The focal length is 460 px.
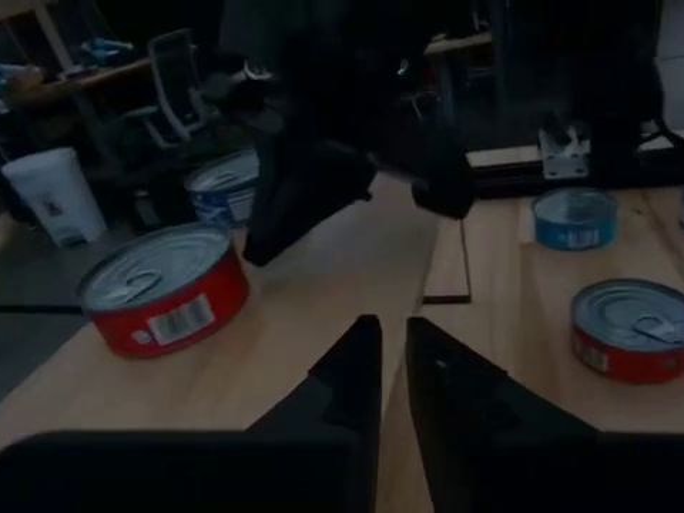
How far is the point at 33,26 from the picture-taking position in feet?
11.558

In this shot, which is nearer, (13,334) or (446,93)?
(13,334)

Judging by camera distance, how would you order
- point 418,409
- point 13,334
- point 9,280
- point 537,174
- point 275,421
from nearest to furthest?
1. point 275,421
2. point 418,409
3. point 537,174
4. point 13,334
5. point 9,280

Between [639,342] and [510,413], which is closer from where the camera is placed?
[510,413]

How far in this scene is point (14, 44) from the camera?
11.292 feet

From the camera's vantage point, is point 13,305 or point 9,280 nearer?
point 13,305

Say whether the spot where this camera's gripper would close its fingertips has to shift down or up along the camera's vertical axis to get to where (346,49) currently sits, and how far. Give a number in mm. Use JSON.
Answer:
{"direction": "up", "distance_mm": 123}

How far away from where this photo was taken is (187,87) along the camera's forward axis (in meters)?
3.471

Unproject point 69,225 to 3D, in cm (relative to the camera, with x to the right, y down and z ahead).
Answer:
(-169.1, -19.0, 290.7)

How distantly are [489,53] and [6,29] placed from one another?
343.5 cm

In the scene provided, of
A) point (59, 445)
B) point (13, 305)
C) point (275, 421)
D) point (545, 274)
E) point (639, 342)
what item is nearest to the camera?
point (59, 445)

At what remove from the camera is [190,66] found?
3515 millimetres

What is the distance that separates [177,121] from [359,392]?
3599 millimetres

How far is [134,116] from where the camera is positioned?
3406 millimetres

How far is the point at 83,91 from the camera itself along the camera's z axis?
323.7 centimetres

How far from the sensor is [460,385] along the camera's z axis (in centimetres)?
7.1

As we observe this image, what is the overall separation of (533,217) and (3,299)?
2.868 metres

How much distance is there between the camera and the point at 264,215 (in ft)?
0.844

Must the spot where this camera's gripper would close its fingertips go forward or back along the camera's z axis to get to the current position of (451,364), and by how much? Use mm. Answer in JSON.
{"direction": "back", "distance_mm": 30}

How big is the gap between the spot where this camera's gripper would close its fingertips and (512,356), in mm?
292

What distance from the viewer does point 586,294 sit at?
359 mm

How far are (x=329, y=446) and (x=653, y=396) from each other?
355 mm

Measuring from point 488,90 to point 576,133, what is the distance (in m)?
2.732

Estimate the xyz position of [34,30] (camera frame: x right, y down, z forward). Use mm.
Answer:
(-2301, -1695, 3526)

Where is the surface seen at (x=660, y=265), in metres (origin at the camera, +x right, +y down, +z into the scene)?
(0.297, 0.009, 0.417)

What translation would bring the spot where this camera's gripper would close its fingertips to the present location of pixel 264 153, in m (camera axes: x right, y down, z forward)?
(-0.057, -0.077, 0.149)

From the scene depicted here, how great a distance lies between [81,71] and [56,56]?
37.6 centimetres
